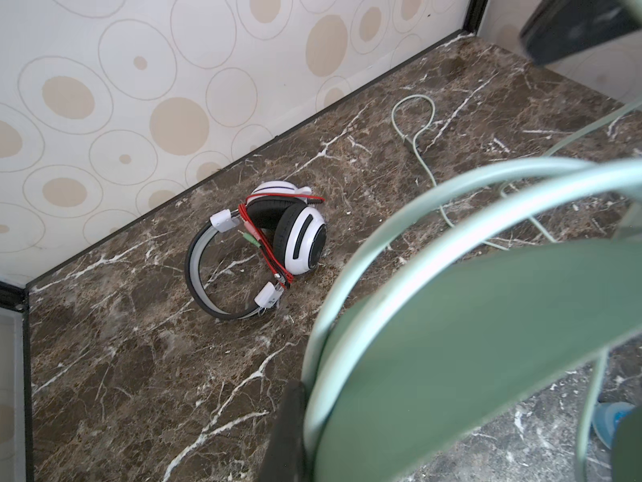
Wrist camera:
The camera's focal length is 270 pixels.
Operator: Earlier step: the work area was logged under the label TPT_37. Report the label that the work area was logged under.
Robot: The work area was logged under the label TPT_37.
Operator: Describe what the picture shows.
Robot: White and black headphones with a red cord lie on a brown marbled floor beside a patterned wall, with a pale green gripper in the foreground.
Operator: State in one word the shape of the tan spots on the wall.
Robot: Oval
Operator: How far into the scene is the point at (x=273, y=326), counting from the camera (mm)? No need to be exact.
Robot: Roughly 403 mm.
Operator: Please tell me the depth of the point at (x=232, y=379) as seen from the camera. In mm, please. No need to be exact.
Robot: Roughly 375 mm.
Operator: Who's closer to the camera, the white-and-black headphones at (x=299, y=238) or the point at (x=221, y=185)?
Robot: The white-and-black headphones at (x=299, y=238).
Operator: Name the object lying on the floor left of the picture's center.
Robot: It is a pair of headphones.
